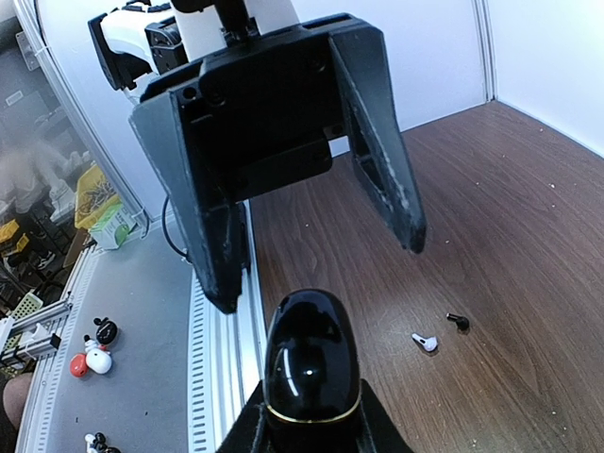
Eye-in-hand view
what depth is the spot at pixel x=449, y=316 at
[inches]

About 13.8 in.

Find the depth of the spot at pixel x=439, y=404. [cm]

About 28.0 cm.

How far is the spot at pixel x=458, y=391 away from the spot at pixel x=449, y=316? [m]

About 0.095 m.

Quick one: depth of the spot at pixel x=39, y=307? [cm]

About 76.2 cm.

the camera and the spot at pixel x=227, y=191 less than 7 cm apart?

No.

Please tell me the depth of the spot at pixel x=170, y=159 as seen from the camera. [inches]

About 3.6 in.

